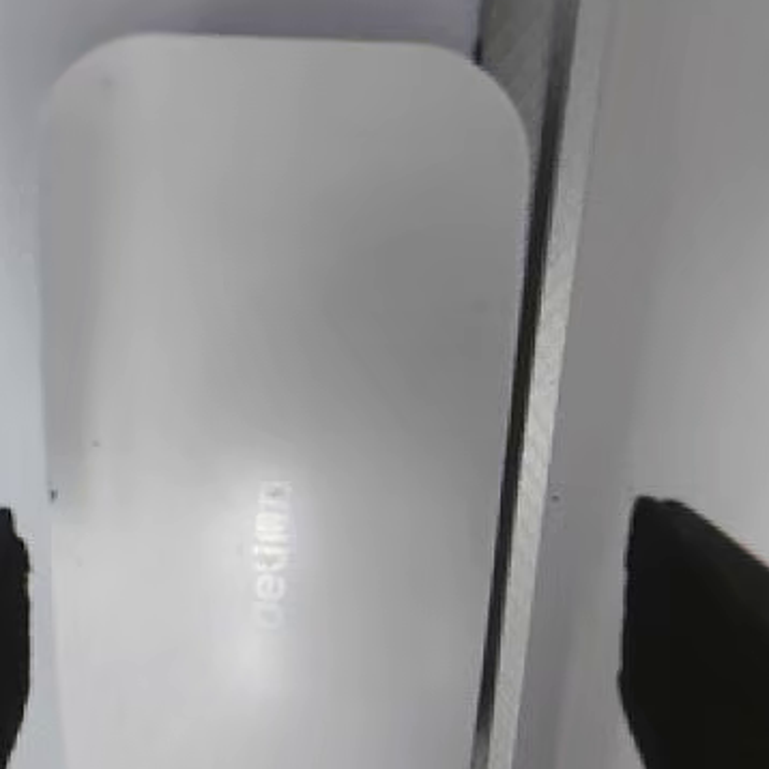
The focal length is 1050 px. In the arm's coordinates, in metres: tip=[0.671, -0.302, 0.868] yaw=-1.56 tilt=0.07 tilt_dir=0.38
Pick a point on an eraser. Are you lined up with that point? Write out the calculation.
Eraser: at (284, 458)
Going straight down, the gripper lands at: (322, 472)
Gap right in the image ≈ -0.005 m
Gap up in the image ≈ 0.002 m
Image right, in the arm's axes = (cos(yaw), sin(yaw)) = (cos(-1.56), sin(-1.56)) = (0.011, -1.000)
Image up, in the arm's axes = (-sin(yaw), cos(yaw)) = (1.000, 0.011)
Move = gap right × image right + gap up × image up = -0.005 × (0.011, -1.000) + 0.002 × (1.000, 0.011) = (0.002, 0.005) m
Goal = tip + move = (0.671, -0.302) + (0.002, 0.005) = (0.673, -0.297) m
Length of the move = √(0.002² + 0.005²) = 0.005 m
Lined up (within 0.02 m)? 0.005 < 0.02, so yes
